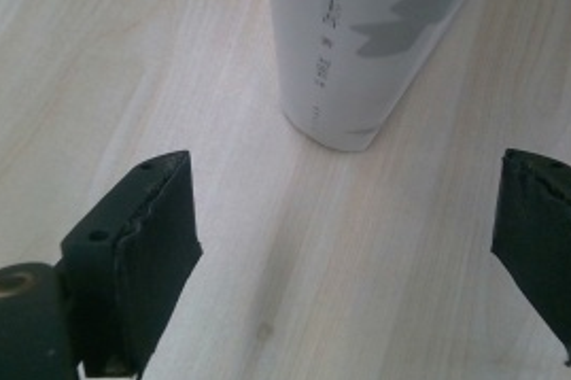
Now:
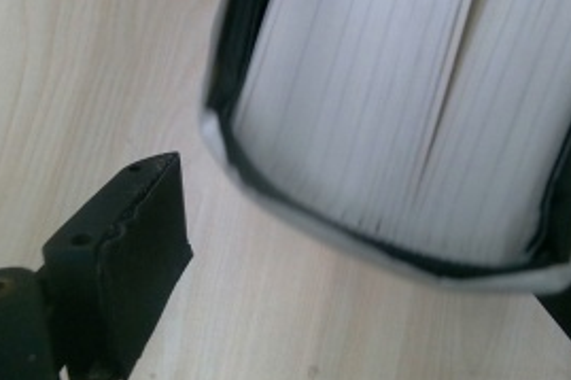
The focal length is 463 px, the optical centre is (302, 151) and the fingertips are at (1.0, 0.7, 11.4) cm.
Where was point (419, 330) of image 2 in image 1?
[425, 288]
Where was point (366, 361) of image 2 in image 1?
[344, 325]
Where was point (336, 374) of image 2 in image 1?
[298, 339]
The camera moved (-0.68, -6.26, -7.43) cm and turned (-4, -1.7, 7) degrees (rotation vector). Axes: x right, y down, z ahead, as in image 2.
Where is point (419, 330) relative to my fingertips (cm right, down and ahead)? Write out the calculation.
Match in image 1: (425, 288)
Lens distortion: small
Without the rotation = (425, 288) rotated by (4, 1.7, -7) degrees = (451, 238)
Disparity in y = 238 - 330 = -92 px
Pixels from centre = 238 - 151 = 87 px
Depth = (focal length · move down - pixels from centre · move ahead) / disparity = (463 · (-6.26) - 87 · (-7.43)) / (-92) = (-2898.38 - (-646.41)) / (-92) = -2251.97 / (-92) = 24.5 cm
Right of the camera = (x - centre x) · depth / focal length = (419 - 302) · 24.5 / 463 = 6.2 cm
Down from the camera = (y - centre y) · depth / focal length = (330 - 151) · 24.5 / 463 = 9.5 cm
Offset = (right, down, depth) - fingertips = (6.2, 9.5, 24.5) - (1.0, 0.7, 11.4) = (5.2, 8.8, 13.1) cm
If I closed now, would that point be between the fingertips? no
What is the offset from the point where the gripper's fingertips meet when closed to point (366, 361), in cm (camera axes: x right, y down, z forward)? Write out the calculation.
Match in image 1: (344, 325)
Lens distortion: small
Without the rotation = (344, 325) rotated by (4, 1.7, -7) degrees = (375, 283)
Disparity in y = 283 - 361 = -78 px
Pixels from centre = 283 - 151 = 132 px
Depth = (focal length · move down - pixels from centre · move ahead) / disparity = (463 · (-6.26) - 132 · (-7.43)) / (-78) = (-2898.38 - (-980.76)) / (-78) = -1917.62 / (-78) = 24.6 cm
Right of the camera = (x - centre x) · depth / focal length = (366 - 302) · 24.6 / 463 = 3.4 cm
Down from the camera = (y - centre y) · depth / focal length = (361 - 151) · 24.6 / 463 = 11.2 cm
Offset = (right, down, depth) - fingertips = (3.4, 11.2, 24.6) - (1.0, 0.7, 11.4) = (2.4, 10.5, 13.2) cm
If I closed now, would that point be between the fingertips? no
